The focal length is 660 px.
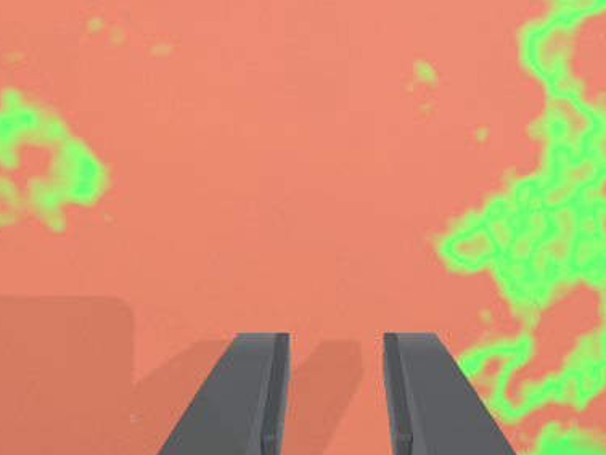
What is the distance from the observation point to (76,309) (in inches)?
4.75

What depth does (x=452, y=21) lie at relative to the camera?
0.115 m

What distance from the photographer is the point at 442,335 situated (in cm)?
12.3

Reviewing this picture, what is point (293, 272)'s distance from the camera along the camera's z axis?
0.121 metres

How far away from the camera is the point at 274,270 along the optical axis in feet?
0.395

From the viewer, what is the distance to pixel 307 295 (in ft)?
0.398

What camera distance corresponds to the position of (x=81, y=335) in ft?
0.398

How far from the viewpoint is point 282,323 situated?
0.122 m

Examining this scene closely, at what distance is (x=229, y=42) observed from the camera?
0.114m

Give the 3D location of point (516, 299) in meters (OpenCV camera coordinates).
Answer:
(0.041, 0.014, 0.123)
